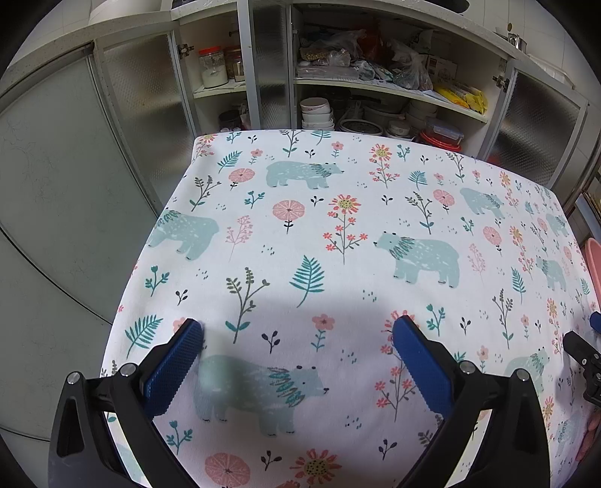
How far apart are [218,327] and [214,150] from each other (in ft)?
0.579

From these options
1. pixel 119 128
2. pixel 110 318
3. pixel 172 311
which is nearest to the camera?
pixel 172 311

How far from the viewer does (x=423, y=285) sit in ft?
0.421

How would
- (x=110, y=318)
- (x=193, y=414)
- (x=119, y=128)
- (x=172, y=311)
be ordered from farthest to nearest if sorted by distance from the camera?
1. (x=110, y=318)
2. (x=119, y=128)
3. (x=172, y=311)
4. (x=193, y=414)

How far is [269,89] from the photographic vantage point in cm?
40.2

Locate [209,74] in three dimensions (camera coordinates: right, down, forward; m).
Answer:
(-0.337, -0.677, 0.625)

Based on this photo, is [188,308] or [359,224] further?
[359,224]

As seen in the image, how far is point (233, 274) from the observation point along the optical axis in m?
0.134

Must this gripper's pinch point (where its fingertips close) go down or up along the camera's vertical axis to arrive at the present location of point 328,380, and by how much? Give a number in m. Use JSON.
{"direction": "down", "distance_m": 0.026}

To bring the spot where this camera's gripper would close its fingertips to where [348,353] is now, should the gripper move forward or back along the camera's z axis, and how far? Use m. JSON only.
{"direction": "back", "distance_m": 0.023}

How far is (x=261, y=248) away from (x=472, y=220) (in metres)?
0.178

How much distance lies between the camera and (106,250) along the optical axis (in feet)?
1.407

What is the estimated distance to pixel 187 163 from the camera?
760mm

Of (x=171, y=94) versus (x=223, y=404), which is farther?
(x=171, y=94)

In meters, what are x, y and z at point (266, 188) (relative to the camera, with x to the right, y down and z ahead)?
(-0.026, -0.053, 0.178)

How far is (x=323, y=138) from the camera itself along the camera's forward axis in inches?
8.13

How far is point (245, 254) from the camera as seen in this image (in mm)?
143

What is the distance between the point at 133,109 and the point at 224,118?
52.8cm

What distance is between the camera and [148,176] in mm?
552

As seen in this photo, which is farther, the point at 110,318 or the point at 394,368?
the point at 110,318

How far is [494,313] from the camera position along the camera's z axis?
11.4 centimetres

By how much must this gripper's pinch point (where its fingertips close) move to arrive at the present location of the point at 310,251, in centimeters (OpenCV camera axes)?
(0.7, -3.7, 1.3)

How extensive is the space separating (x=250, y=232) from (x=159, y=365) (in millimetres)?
103

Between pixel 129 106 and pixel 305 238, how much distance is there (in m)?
0.634

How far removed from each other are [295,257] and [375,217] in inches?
2.59

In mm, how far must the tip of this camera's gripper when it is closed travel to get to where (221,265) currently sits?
56

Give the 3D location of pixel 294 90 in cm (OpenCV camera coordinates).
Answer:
(-1.5, -54.2, 62.4)
